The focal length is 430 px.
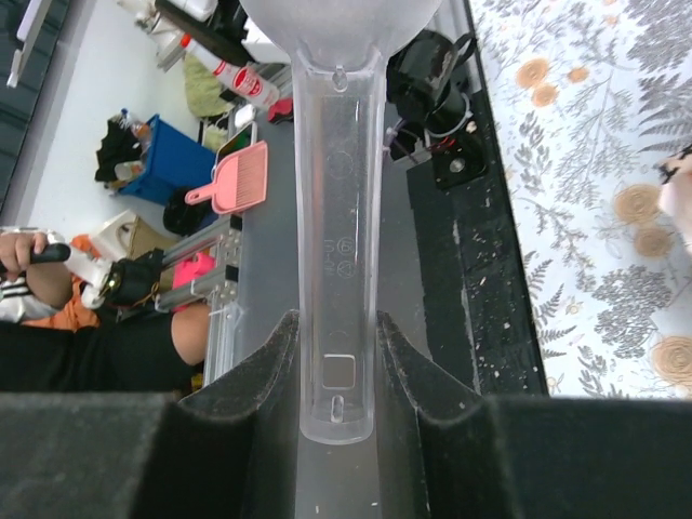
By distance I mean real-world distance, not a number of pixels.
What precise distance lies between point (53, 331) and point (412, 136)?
98.8cm

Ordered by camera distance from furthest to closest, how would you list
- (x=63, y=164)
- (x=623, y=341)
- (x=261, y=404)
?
(x=63, y=164)
(x=623, y=341)
(x=261, y=404)

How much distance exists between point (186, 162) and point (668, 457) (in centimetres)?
254.0

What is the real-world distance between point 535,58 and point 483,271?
27.4cm

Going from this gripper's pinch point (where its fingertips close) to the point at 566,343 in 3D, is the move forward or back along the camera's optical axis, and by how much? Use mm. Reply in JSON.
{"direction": "forward", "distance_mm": 258}

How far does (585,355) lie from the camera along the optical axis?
0.394 m

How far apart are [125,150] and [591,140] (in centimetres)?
224.7

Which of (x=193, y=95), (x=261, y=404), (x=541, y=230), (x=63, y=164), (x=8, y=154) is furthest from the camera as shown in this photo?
(x=193, y=95)

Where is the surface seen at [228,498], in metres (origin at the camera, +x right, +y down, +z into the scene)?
(-0.016, 0.031, 0.056)

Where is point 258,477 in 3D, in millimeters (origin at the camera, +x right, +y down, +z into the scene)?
(-13, 31, 61)

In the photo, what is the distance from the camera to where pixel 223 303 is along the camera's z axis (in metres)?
0.807

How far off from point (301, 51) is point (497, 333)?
0.405 metres

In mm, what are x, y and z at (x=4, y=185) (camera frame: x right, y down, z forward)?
(-1536, -354, 1888)

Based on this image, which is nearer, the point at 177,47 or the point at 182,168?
the point at 177,47

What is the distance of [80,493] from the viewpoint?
1.16 inches

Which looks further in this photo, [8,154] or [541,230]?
[8,154]

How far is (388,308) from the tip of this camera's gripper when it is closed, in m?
0.412

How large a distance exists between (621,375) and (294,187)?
0.570m

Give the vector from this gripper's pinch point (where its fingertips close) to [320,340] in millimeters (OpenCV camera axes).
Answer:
(-7, 5, -15)

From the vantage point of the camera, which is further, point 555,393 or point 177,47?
point 177,47

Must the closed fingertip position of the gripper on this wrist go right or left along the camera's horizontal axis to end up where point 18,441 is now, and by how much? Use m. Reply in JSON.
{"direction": "left", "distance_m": 0.023}

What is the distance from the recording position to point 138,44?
2.568 m

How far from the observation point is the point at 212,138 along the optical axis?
2704mm

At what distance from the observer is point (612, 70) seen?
1.484ft

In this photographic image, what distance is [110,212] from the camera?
7.206 ft

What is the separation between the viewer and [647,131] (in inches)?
16.27

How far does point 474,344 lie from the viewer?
467mm
